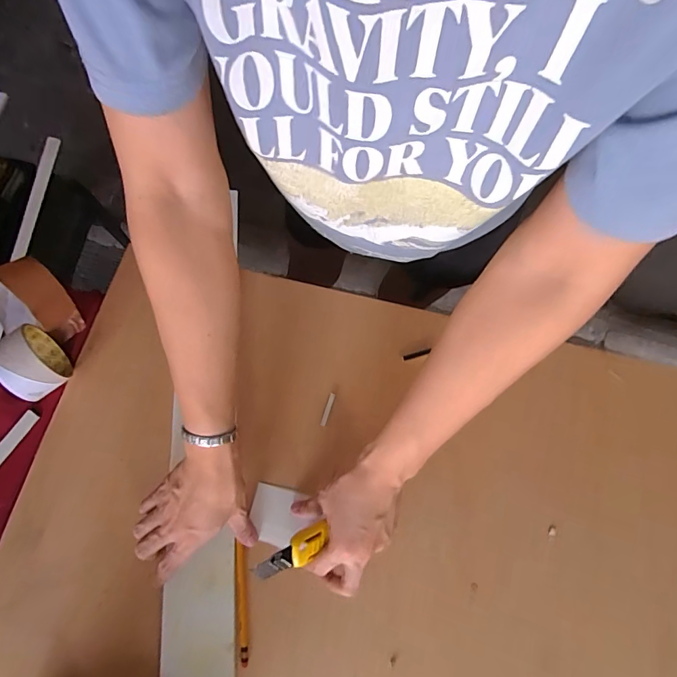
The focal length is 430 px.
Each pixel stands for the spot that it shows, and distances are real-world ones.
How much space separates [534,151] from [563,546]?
17.60 inches

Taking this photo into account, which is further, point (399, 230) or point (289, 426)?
point (289, 426)

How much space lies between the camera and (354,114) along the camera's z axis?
271 millimetres

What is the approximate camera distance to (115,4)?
0.729 feet

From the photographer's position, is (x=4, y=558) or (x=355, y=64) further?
(x=4, y=558)

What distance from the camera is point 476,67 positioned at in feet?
0.783

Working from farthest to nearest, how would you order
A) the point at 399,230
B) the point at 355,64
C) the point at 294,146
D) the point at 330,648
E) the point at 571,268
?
1. the point at 330,648
2. the point at 399,230
3. the point at 294,146
4. the point at 571,268
5. the point at 355,64

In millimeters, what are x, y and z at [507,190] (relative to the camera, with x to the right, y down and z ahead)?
(111, -98, 304)

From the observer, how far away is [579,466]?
56.1 cm

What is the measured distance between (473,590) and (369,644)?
12.9cm

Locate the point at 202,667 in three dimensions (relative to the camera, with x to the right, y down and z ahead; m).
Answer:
(-0.143, 0.345, 0.425)

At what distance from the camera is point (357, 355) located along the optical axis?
22.32 inches

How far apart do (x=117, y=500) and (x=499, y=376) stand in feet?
1.421

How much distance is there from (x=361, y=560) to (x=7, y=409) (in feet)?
1.524

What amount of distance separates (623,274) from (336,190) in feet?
0.692

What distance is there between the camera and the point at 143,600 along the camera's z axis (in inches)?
17.55

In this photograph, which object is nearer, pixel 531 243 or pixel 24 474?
pixel 531 243

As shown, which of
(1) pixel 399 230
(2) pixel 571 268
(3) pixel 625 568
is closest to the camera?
(2) pixel 571 268

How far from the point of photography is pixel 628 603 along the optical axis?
502 mm

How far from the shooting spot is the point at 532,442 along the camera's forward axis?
552 mm

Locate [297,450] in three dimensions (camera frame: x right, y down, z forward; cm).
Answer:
(-5.2, 13.7, 51.4)

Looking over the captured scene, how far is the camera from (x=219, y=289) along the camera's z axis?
0.355m

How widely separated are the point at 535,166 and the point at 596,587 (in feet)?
1.570
